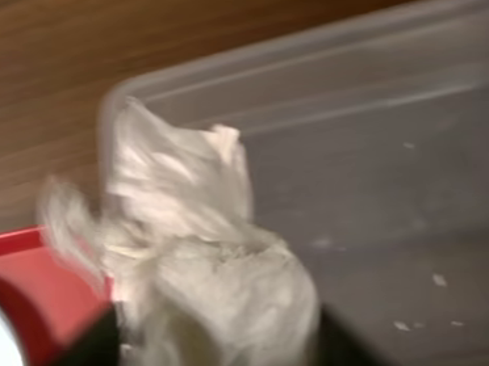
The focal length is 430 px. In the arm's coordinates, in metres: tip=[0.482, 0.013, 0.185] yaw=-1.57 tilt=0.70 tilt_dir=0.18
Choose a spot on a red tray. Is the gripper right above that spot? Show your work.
Red tray: at (51, 305)
Where the gripper would land: (214, 322)
Gap right in the picture ≈ -0.143 m
Gap up in the picture ≈ -0.011 m (as if seen from straight overhead; perspective puts the point's pixel above the landing spot)
Picture right, in the arm's axes = (cos(yaw), sin(yaw)) = (cos(-1.57), sin(-1.57)) = (0.001, -1.000)
Picture up, in the arm's axes = (-sin(yaw), cos(yaw)) = (1.000, 0.001)
Move = gap right × picture right + gap up × picture up = -0.143 × (0.001, -1.000) + (-0.011) × (1.000, 0.001) = (-0.011, 0.143) m
New position = tip + move = (0.482, 0.013) + (-0.011, 0.143) = (0.471, 0.156) m
Length of the move = √((-0.011)² + 0.143²) = 0.143 m
Lined up (within 0.02 m)? 0.143 ≥ 0.02, so no
